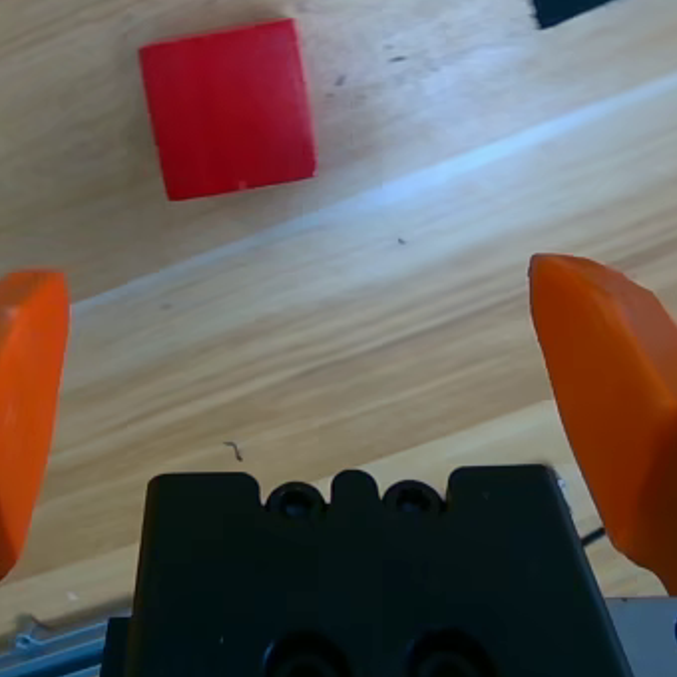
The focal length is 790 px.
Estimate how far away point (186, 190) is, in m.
0.20
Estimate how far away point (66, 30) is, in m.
0.23
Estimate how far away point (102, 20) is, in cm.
22.8
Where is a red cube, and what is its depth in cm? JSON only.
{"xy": [225, 92], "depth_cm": 19.4}
